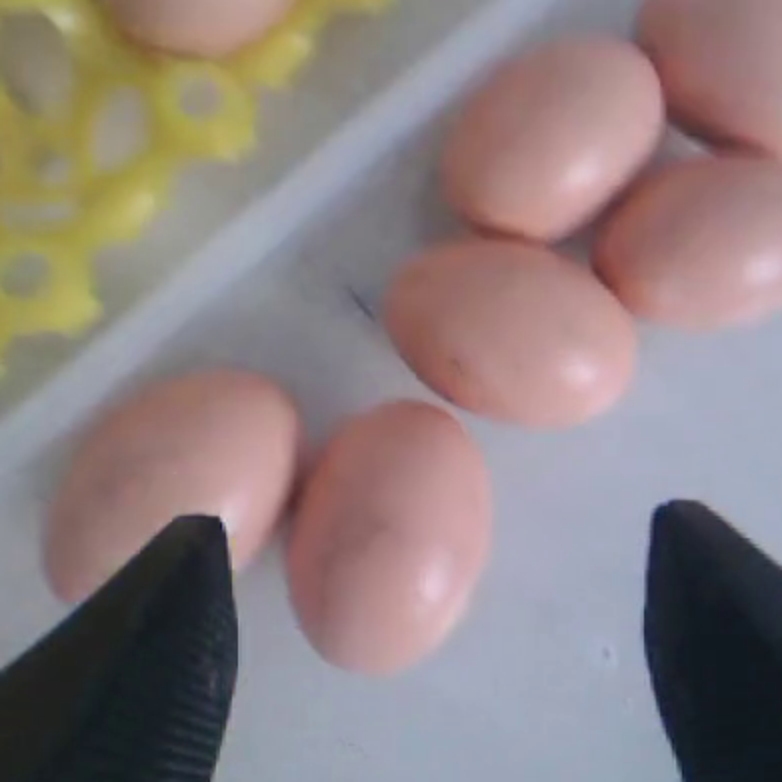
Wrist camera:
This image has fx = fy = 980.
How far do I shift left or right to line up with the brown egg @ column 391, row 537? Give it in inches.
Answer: 0.3 inches left.
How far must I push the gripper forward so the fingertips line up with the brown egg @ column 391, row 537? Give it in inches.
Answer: 2.7 inches.
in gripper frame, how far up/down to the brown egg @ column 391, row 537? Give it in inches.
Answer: 1.5 inches down.
